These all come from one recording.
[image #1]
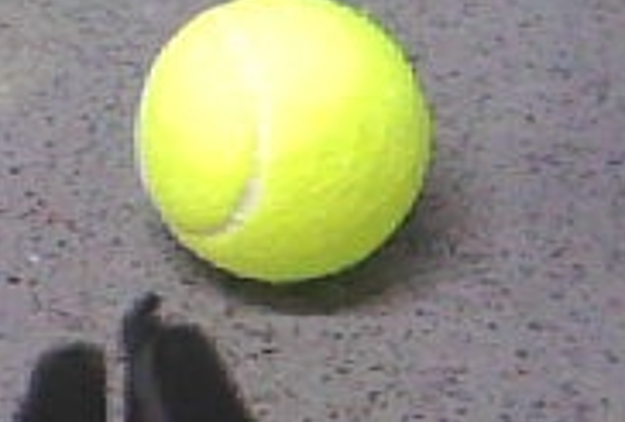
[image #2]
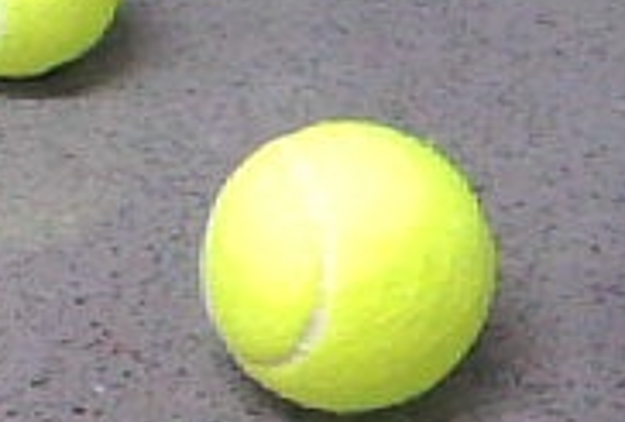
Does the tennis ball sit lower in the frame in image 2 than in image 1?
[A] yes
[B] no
A

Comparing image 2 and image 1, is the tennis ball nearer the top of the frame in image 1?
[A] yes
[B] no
A

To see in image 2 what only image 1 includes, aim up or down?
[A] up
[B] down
B

